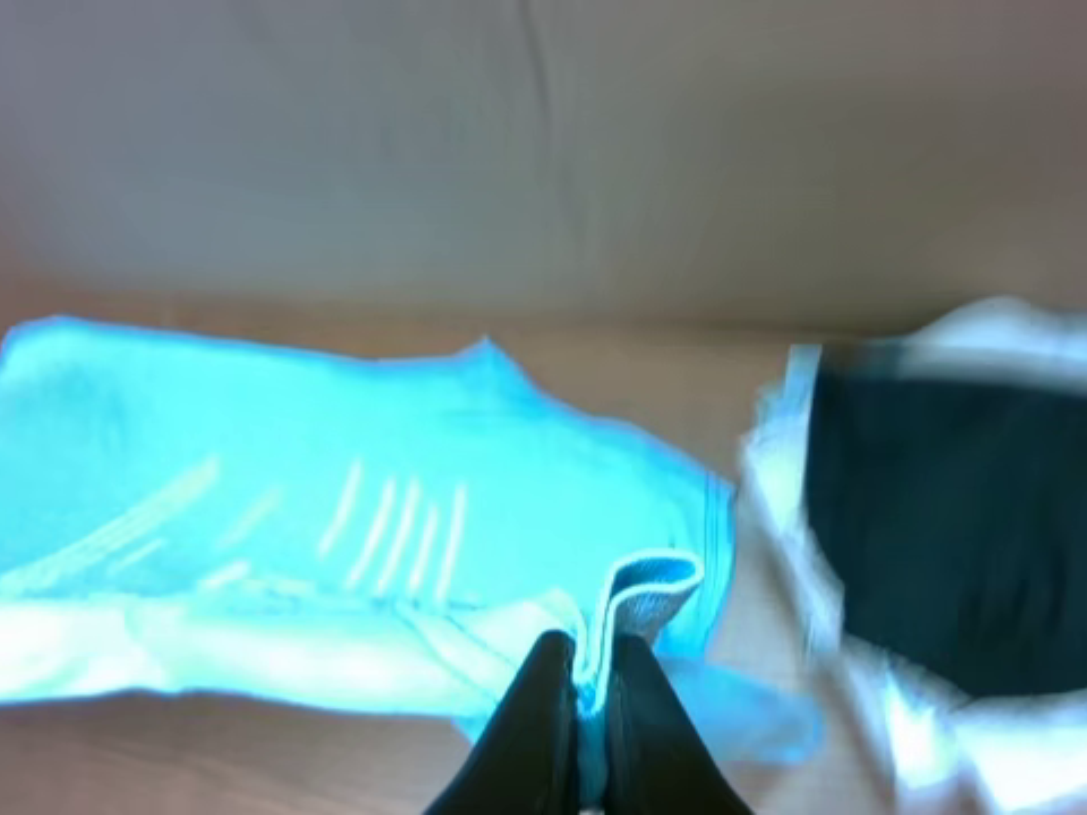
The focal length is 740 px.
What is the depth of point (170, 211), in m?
0.553
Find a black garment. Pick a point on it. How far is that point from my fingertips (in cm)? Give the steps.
Where the fingertips would meet: pixel (587, 673), depth ≈ 9.5 cm
Black garment: pixel (1026, 510), depth ≈ 36.3 cm
Ahead = object depth - fingertip depth = 36.3 - 9.5 = 26.8 cm
Right of the fingertips ≈ 21.8 cm
Down from the fingertips ≈ 1.8 cm
Total distance = √(ahead² + right² + down²) = √(26.8² + 21.8² + 1.8²) = 34.6 cm
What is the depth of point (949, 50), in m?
0.327
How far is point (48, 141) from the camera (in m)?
0.490
